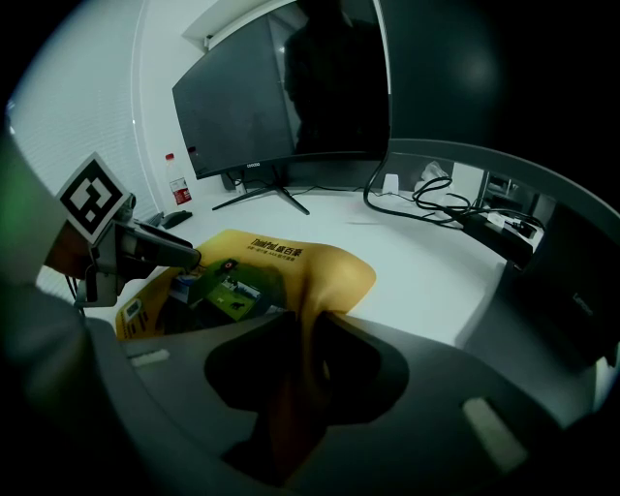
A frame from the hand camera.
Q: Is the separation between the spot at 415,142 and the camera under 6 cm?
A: Nope
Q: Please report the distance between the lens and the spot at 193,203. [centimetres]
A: Roughly 54.5 cm
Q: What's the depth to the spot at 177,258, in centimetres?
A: Roughly 14.1 cm
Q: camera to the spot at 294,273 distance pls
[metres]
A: Roughly 0.156 m
